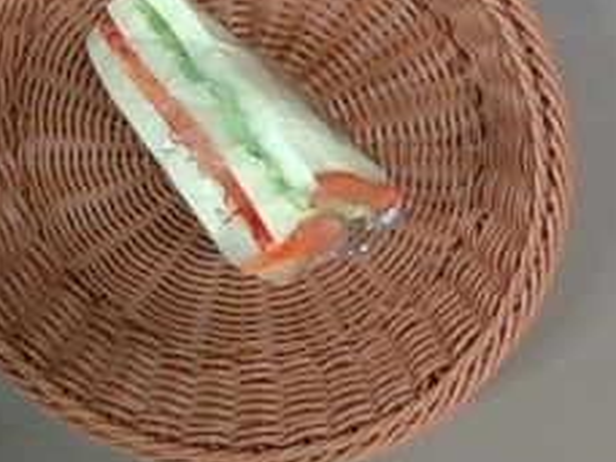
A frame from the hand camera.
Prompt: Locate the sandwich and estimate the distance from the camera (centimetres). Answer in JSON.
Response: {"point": [239, 125], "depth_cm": 40.3}

